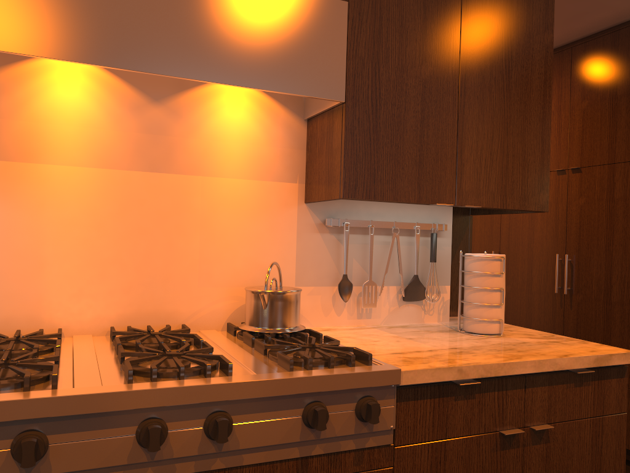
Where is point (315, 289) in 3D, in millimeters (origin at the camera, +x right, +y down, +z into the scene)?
(3, 198, 2025)

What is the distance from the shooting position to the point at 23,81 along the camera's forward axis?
1628 mm

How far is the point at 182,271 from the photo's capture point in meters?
1.82

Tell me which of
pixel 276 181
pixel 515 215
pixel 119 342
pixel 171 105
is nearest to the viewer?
pixel 119 342

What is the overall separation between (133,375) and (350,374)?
51 cm

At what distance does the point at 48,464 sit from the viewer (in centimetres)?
107

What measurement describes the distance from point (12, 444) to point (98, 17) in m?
1.04

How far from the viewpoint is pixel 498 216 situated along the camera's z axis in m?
4.11

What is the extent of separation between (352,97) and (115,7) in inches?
28.7

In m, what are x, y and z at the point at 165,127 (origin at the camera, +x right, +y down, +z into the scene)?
(-0.49, -0.36, 1.80)

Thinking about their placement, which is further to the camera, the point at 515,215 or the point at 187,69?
the point at 515,215

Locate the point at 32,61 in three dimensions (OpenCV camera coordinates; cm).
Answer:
(-85, -52, 164)

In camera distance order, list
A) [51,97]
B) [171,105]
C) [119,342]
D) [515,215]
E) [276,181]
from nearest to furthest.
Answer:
[119,342] → [51,97] → [171,105] → [276,181] → [515,215]

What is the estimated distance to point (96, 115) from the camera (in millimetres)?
1712

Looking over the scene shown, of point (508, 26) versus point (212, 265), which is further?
point (508, 26)

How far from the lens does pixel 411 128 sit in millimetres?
1829

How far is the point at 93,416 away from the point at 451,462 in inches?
36.8

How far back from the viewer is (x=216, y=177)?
1.87m

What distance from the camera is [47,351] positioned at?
145cm

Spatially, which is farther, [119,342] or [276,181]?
[276,181]

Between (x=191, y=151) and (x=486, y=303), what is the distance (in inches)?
45.5

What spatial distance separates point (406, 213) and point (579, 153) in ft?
6.18

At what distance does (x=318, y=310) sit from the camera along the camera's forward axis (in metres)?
2.03
